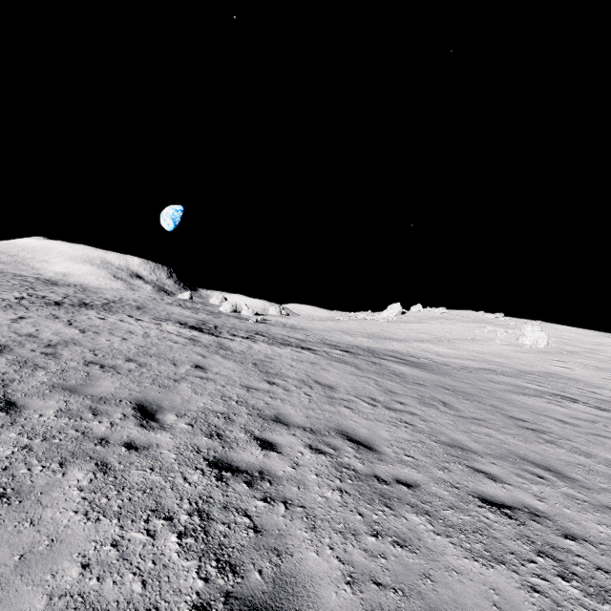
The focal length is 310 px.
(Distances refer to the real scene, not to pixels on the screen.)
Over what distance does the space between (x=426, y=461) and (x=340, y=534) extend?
3013 mm

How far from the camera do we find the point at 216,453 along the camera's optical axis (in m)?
4.59

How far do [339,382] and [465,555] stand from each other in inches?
299

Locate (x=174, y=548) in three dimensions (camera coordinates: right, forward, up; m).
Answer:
(-1.20, 2.80, -2.22)

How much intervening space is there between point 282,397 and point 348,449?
2.79 metres

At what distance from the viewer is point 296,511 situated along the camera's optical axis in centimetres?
363

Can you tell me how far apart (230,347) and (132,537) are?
1162cm

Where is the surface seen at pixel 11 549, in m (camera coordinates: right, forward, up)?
(-2.39, 2.48, -1.98)

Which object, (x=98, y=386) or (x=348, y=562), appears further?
(x=98, y=386)

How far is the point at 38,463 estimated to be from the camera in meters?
3.60

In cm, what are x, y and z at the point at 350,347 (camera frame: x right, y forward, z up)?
(371, 2500, -340)

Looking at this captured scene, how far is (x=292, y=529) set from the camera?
3324 millimetres

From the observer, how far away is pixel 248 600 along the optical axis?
244 cm

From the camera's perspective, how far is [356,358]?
59.8ft

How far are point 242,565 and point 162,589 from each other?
67 centimetres

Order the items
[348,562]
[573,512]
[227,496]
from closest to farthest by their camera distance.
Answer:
[348,562]
[227,496]
[573,512]

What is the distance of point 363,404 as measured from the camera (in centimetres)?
878

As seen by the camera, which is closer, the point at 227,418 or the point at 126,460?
the point at 126,460

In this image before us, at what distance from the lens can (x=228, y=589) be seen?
8.21 ft

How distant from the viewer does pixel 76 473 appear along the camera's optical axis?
3.57 m

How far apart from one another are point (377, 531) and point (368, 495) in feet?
2.25

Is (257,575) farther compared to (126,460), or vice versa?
(126,460)

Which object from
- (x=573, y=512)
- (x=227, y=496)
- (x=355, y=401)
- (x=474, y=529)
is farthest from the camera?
(x=355, y=401)
